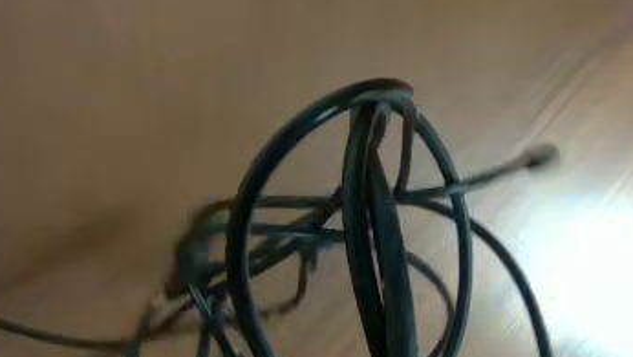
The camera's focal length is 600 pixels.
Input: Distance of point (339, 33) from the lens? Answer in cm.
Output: Roughly 39.6 centimetres.
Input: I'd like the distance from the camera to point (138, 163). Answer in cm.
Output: About 34.9 centimetres from the camera.
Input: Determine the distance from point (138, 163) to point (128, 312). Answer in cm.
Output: approx 8.1 centimetres
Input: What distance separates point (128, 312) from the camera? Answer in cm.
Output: The depth is 33.3 centimetres.
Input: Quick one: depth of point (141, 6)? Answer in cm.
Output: The camera is 36.6 centimetres from point (141, 6).
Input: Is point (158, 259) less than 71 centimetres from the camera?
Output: yes
